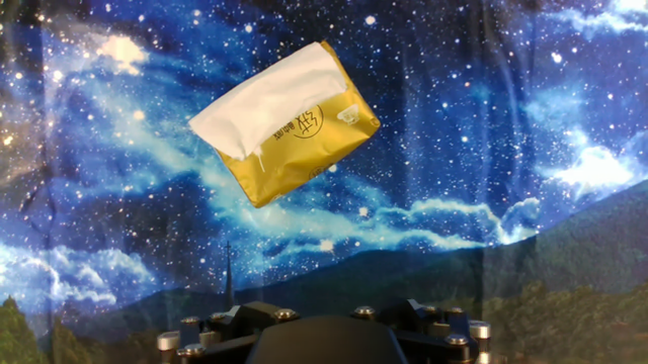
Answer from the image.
What depth would a depth sensor at the camera report for the surface at (288, 217)? A rough figure will do. Reply in plain English. Answer: Roughly 44cm from the viewpoint.
Camera distance of the surface at (115, 166)? A rough figure will do. Reply in plain English. Answer: It's roughly 44cm from the lens.
How far away from the viewer does the surface at (274, 174) sit? A rough figure will do. Reply in plain English. Answer: The surface at (274, 174) sits about 39cm away.
